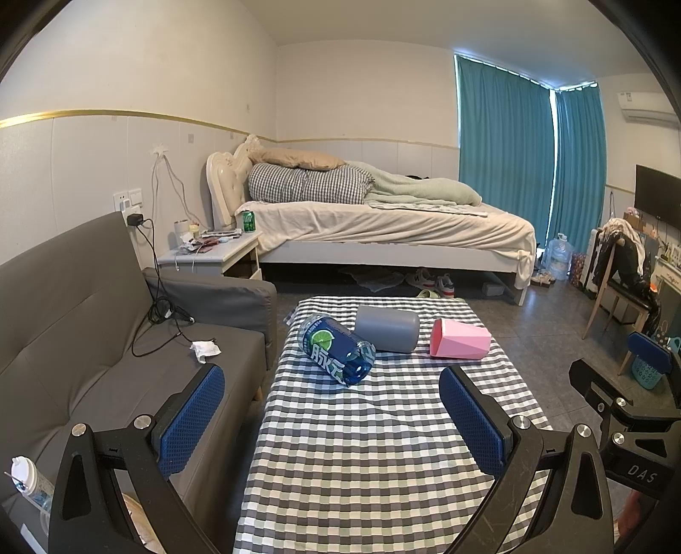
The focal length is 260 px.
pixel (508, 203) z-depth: 263 cm
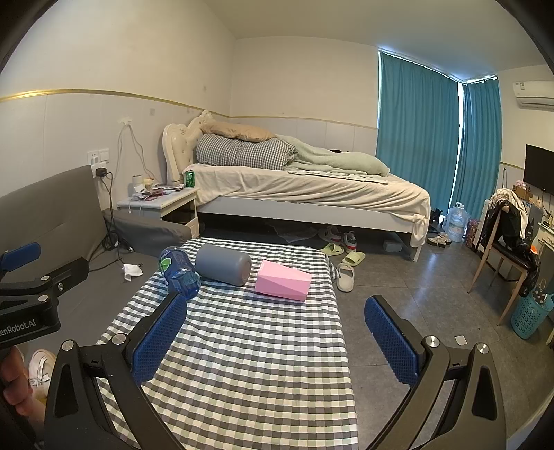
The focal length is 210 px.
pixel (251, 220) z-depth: 199 cm
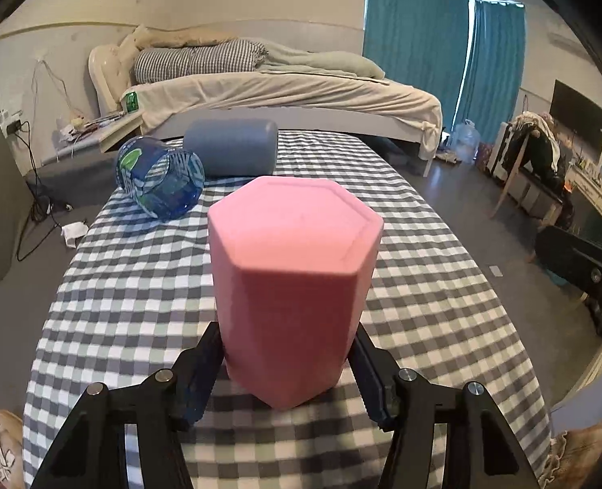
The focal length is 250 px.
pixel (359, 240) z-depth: 7 cm
